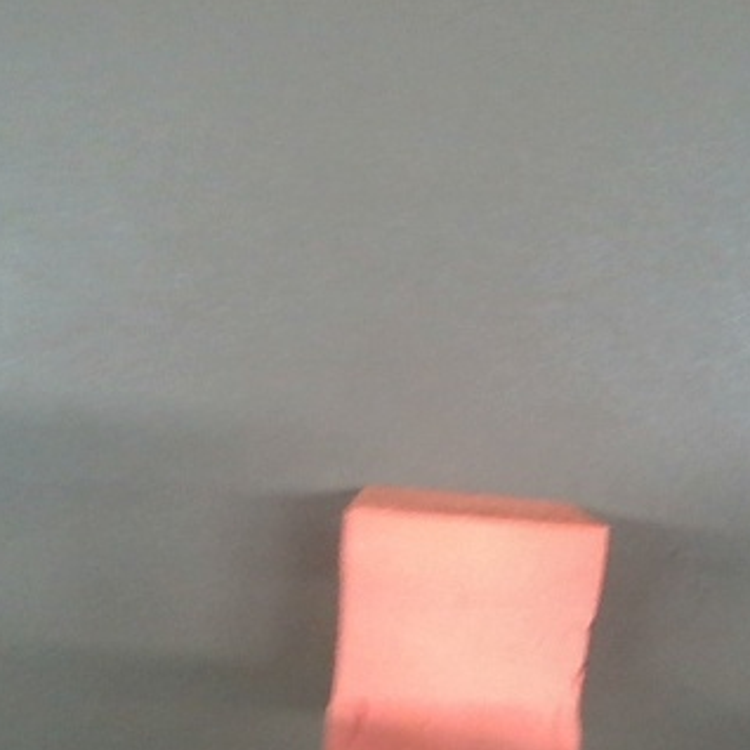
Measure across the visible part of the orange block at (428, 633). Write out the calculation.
Real size ≈ 5.5 cm
Endpoints: (341, 626), (586, 648)
Size in the image = √((586 - 341)² + (648 - 626)²) = 246 px
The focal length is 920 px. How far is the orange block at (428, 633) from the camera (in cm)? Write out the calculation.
Distance from the camera = focal length · real size / size in the image = 920 · 5.5 / 246 = 20.6 cm
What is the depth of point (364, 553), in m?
0.202
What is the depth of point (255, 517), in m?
0.262
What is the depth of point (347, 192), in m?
0.251
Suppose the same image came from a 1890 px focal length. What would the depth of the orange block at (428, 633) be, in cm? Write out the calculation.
Distance from the camera = focal length · real size / size in the image = 1890 · 5.5 / 246 = 42.3 cm
